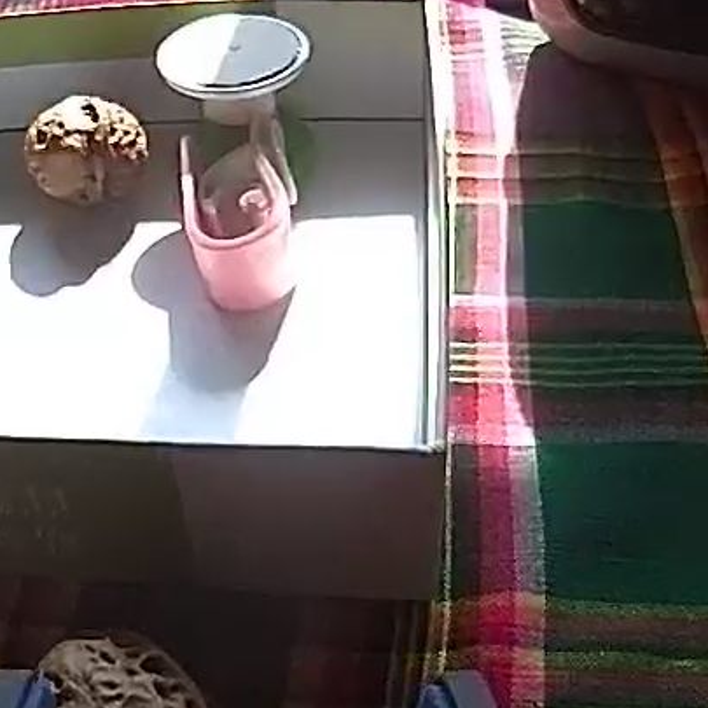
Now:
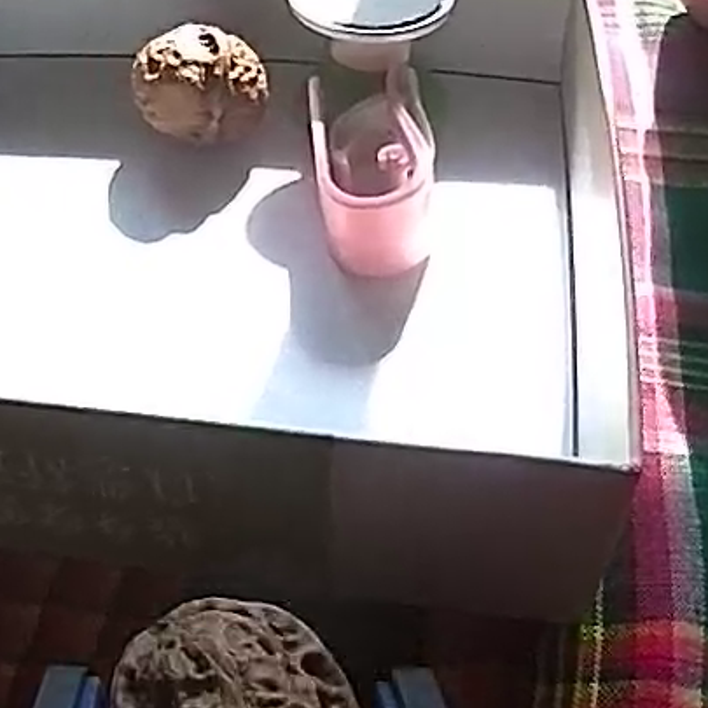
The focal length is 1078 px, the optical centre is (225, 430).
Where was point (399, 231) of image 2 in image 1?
[261, 267]
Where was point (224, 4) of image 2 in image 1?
[108, 74]
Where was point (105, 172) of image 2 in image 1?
[8, 236]
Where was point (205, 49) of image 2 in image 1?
[86, 118]
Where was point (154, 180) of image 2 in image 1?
[51, 240]
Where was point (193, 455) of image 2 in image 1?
[59, 468]
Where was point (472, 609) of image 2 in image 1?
[327, 592]
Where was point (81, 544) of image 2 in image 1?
out of view
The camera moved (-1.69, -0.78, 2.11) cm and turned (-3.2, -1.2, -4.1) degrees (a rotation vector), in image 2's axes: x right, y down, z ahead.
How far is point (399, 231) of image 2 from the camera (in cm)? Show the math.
In image 1: (261, 267)
Lens distortion: small
Without the rotation = (261, 267) rotated by (3.2, 1.2, 4.1) degrees = (298, 209)
Shift in x = 298 - 399 = -101 px
Pixels from centre = 298 - 225 = 73 px
Depth = (focal length * move right - pixels from centre * move ahead) / shift = (1078 * (-1.69) - 73 * 2.11) / (-101) = (-1821.82 - 154.03) / (-101) = -1975.85 / (-101) = 19.6 cm
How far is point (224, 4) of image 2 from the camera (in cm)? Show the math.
In image 1: (108, 74)
Lens distortion: too large to triangulate
Estimated depth ≈ 23.9 cm
